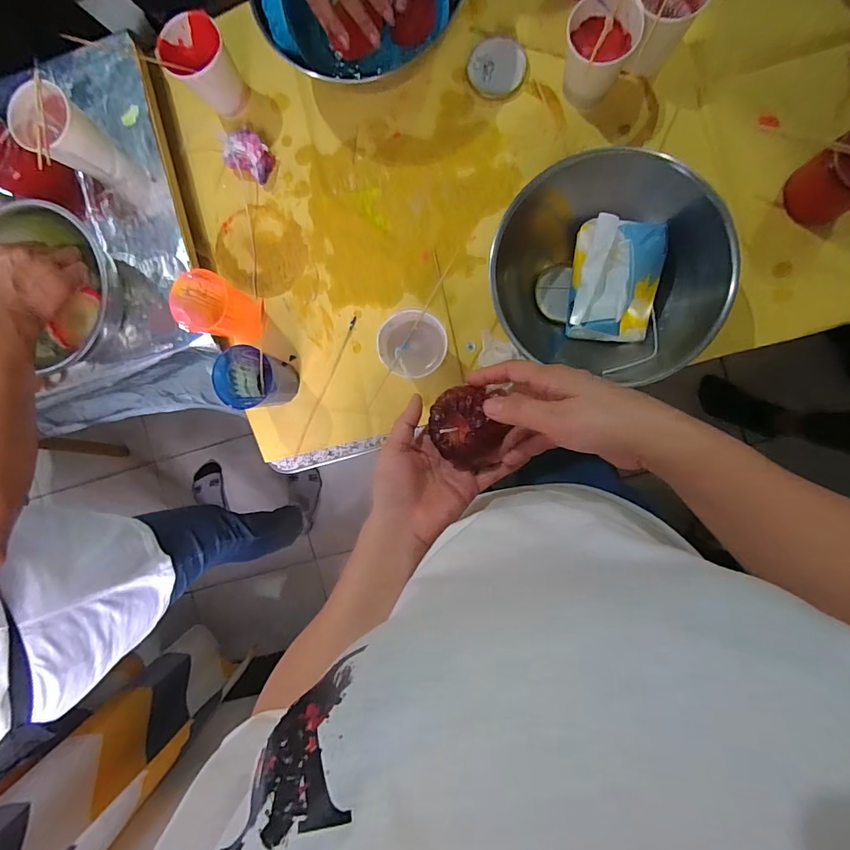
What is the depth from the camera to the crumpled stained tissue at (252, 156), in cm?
57.2
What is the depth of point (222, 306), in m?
0.529
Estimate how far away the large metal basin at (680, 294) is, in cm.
50.1
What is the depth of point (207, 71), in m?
0.512
